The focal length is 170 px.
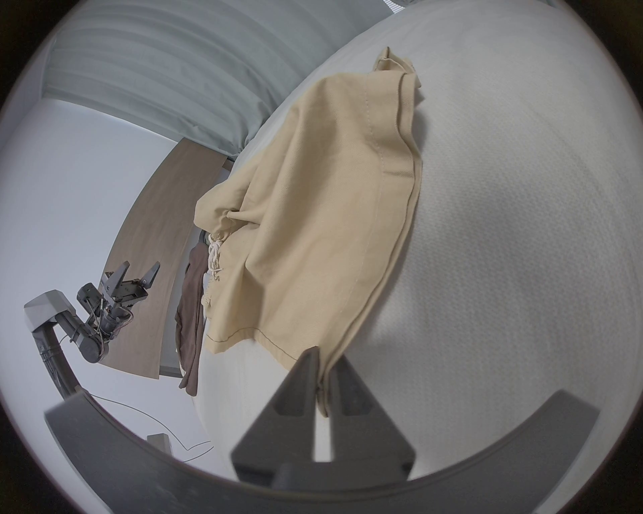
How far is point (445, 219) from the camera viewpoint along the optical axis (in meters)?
0.068

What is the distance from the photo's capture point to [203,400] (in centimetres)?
25.0

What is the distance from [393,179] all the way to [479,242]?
0.181 ft

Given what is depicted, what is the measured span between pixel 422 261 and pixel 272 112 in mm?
1283

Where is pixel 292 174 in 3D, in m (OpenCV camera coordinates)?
(-0.018, -0.054, 0.106)

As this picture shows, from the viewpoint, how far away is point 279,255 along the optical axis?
13.4 cm

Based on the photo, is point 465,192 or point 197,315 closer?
point 465,192

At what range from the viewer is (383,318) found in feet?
0.262

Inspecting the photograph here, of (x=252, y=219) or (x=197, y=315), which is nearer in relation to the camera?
(x=252, y=219)

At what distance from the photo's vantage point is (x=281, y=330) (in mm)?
127

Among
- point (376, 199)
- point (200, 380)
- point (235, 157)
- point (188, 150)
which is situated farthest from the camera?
point (235, 157)

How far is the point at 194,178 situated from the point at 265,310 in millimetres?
1253

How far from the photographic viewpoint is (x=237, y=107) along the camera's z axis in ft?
2.724

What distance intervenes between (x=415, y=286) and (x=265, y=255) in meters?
0.105

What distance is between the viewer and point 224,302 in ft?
0.455

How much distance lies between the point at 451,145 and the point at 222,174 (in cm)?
142.3

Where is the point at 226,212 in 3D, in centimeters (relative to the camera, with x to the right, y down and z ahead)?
(-12.4, -5.9, 20.9)

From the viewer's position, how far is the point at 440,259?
0.066 meters

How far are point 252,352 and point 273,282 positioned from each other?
0.080 m

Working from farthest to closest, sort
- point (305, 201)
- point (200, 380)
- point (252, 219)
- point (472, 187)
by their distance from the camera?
point (200, 380) > point (252, 219) > point (305, 201) > point (472, 187)

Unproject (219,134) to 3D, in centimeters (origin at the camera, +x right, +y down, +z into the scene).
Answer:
(-73.3, -88.6, 97.5)

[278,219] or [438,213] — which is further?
[278,219]

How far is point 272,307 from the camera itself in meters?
0.142
